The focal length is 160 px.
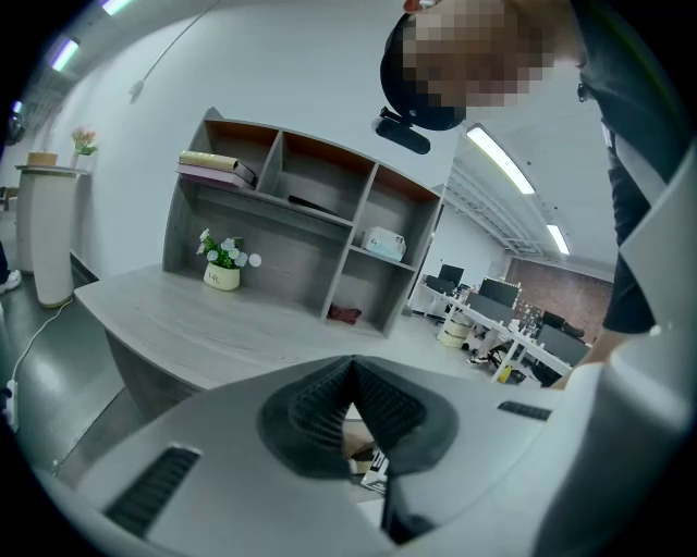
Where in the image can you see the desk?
(185, 327)

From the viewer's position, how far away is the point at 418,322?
311.6 centimetres

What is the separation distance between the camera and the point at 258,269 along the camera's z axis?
55.2 centimetres

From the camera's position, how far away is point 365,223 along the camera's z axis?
575mm

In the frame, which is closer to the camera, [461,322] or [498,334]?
[498,334]

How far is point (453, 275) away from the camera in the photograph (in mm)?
2768

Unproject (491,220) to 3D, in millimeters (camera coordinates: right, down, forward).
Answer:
(3361, -1410, 3087)

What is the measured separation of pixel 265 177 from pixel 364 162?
0.297 m

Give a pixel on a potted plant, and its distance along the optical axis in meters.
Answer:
[222, 261], 0.434 meters

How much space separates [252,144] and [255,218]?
0.908ft

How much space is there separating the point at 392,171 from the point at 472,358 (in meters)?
2.984

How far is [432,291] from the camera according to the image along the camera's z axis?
9.966ft

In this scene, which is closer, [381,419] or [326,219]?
[381,419]

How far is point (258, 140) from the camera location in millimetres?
418

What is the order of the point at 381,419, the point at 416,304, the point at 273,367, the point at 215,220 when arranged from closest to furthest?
the point at 381,419 < the point at 273,367 < the point at 215,220 < the point at 416,304

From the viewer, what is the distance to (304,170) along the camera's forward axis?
49.3 cm

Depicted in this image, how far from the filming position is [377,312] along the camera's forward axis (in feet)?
2.195

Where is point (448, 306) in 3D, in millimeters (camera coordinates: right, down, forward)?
(2284, 648, 3510)

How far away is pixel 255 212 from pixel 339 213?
0.966 ft
